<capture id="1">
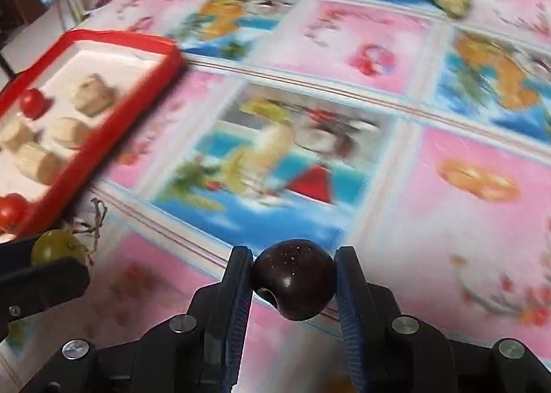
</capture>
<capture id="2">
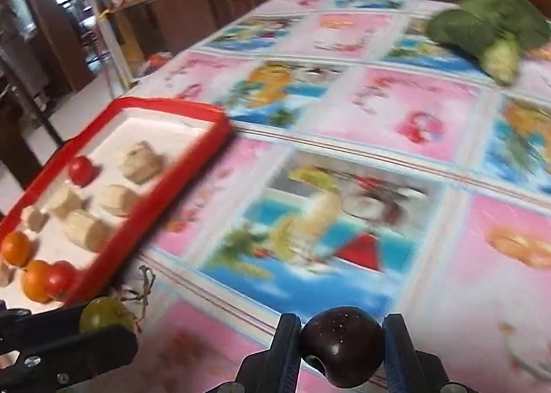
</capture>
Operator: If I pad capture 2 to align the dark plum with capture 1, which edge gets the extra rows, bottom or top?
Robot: Bottom.
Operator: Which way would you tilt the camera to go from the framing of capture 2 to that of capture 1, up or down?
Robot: Down.
